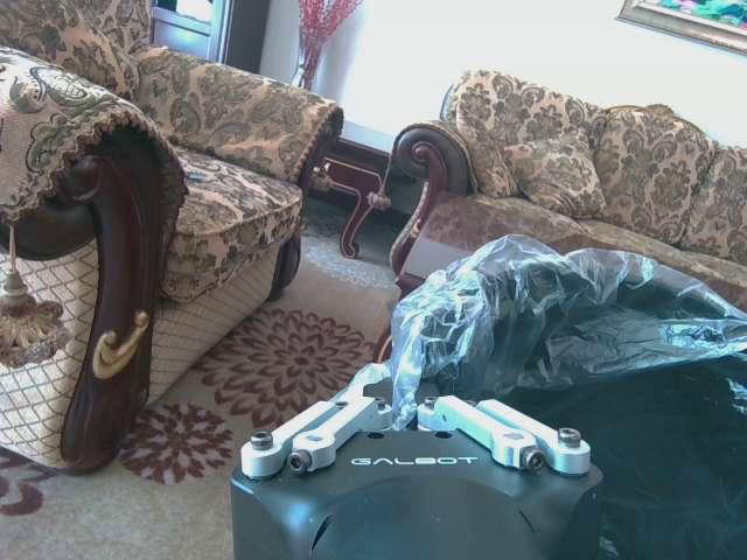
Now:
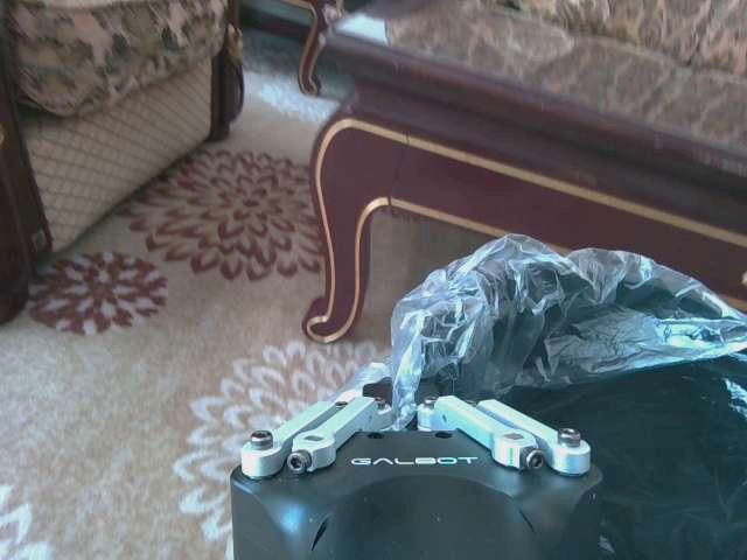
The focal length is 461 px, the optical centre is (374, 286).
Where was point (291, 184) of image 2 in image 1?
[334, 343]
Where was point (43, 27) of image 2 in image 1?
[189, 248]
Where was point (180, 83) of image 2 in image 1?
[258, 264]
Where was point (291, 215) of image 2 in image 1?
[335, 373]
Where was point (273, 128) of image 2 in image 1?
[319, 288]
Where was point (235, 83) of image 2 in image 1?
[294, 256]
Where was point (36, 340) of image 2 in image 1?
[126, 486]
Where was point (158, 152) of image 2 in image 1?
[232, 316]
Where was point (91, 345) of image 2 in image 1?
[170, 494]
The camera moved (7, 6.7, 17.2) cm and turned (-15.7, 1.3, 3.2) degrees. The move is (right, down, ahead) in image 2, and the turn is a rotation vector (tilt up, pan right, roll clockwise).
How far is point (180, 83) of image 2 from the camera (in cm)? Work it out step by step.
In image 1: (258, 264)
Lens distortion: small
With the camera's turn undone = (258, 264) rotated by (15.7, -1.3, -3.2) degrees = (236, 139)
Shift in x = 236 − 180 = 56 px
Pixels from centre = 236 − 374 = -138 px
Depth = (focal length × move right − pixels from centre × move ahead) ÷ shift = (461 × 7 − (-138) × 17.2) ÷ 56 = (3227 − (-2373.6)) ÷ 56 = 5600.6 ÷ 56 = 100.0 cm
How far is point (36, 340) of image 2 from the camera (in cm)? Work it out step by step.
In image 1: (126, 486)
Lens distortion: small
With the camera's turn undone = (126, 486) rotated by (15.7, -1.3, -3.2) degrees = (140, 363)
Shift in x = 140 − 36 = 104 px
Pixels from centre = 140 − 374 = -234 px
Depth = (focal length × move right − pixels from centre × move ahead) ÷ shift = (461 × 7 − (-234) × 17.2) ÷ 104 = (3227 − (-4024.8)) ÷ 104 = 7251.8 ÷ 104 = 69.7 cm
